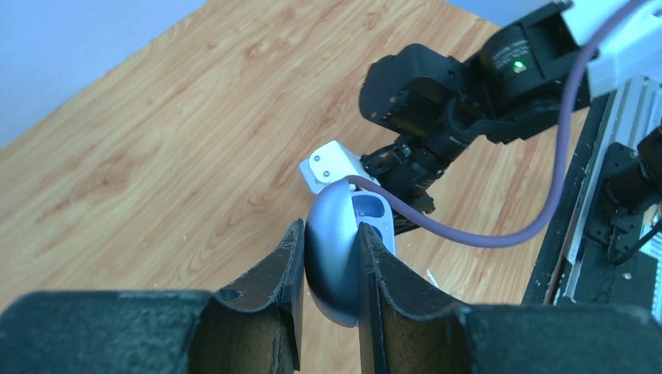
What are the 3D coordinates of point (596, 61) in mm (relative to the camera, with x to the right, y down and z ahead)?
(178, -88, 229)

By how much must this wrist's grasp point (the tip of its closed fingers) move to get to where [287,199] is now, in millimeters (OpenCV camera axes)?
(-67, -5, 321)

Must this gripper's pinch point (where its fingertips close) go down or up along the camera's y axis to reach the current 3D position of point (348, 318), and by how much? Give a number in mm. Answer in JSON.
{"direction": "down", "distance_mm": 31}

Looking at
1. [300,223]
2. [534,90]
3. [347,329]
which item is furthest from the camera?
[347,329]

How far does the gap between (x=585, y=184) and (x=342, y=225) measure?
22.02 inches

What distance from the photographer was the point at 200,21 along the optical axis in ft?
2.001

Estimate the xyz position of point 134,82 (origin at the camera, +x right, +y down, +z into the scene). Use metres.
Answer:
(-0.324, -0.172, 0.535)

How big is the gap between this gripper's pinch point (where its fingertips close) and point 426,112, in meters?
0.174

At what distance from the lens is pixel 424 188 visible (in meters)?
0.347

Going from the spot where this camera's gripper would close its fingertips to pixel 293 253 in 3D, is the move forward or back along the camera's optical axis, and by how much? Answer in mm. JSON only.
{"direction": "back", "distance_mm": 45}

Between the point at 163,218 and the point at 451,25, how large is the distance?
630 mm

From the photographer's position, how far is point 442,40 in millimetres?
649

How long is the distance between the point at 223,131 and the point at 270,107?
0.274 ft

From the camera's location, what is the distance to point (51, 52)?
45.9cm

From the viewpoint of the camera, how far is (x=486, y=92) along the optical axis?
279mm

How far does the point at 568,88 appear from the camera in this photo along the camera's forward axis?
0.233m

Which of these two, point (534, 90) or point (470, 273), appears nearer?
point (534, 90)

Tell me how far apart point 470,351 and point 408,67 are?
25.0 cm

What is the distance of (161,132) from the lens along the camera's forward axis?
500mm

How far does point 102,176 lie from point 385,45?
51.0cm

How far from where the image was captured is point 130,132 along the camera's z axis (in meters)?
0.494

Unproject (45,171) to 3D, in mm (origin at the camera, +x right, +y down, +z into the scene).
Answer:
(-397, -26, 455)

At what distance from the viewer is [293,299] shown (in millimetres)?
90

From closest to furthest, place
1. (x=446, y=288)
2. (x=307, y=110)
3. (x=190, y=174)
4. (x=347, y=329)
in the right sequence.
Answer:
(x=347, y=329) < (x=446, y=288) < (x=190, y=174) < (x=307, y=110)

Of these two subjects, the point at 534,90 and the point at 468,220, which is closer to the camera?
the point at 534,90

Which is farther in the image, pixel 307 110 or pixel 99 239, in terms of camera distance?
pixel 307 110

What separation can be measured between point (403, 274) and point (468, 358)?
2.16 inches
